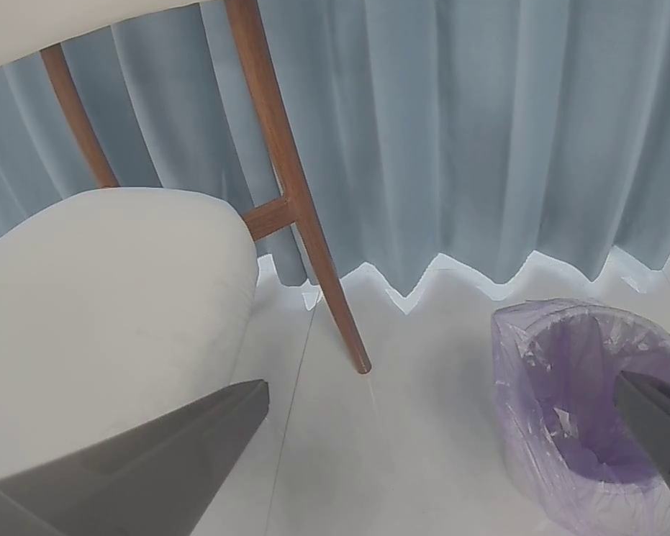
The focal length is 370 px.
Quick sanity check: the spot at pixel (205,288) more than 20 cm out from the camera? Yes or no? yes
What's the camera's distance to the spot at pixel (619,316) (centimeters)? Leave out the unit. 36.7
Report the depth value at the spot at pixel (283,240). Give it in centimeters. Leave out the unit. 71.6
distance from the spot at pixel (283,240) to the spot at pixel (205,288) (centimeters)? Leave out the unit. 44.3
